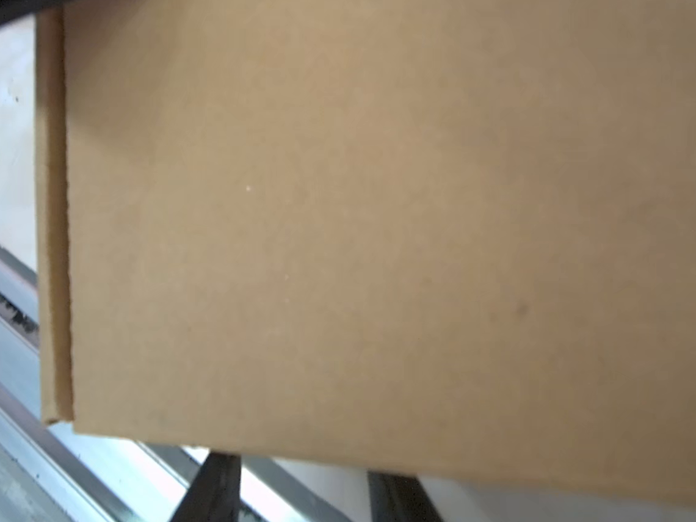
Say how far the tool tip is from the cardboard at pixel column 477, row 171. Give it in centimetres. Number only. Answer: 7.1
